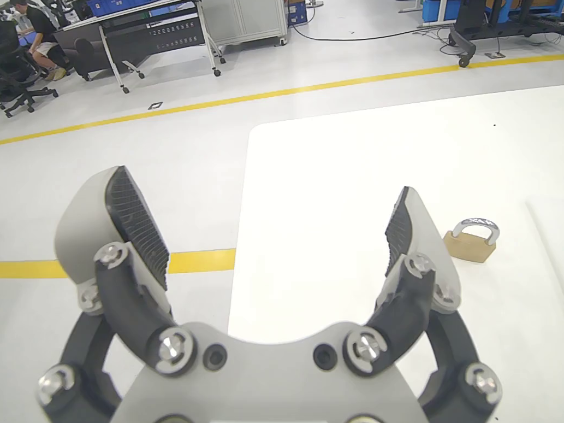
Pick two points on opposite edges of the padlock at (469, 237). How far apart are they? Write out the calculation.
True size ≈ 4.5 cm
Endpoints: (447, 232), (495, 244)
Apparent size = √((495 − 447)² + (244 − 232)²) = 49 px
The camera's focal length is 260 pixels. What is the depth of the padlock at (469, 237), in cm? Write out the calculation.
Distance = focal length × true size ÷ apparent size = 260 × 4.5 ÷ 49 = 23.9 cm
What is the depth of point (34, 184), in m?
1.835
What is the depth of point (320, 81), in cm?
218.9
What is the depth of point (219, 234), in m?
1.252
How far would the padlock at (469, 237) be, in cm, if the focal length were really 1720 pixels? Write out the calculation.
Distance = focal length × true size ÷ apparent size = 1720 × 4.5 ÷ 49 = 158.0 cm
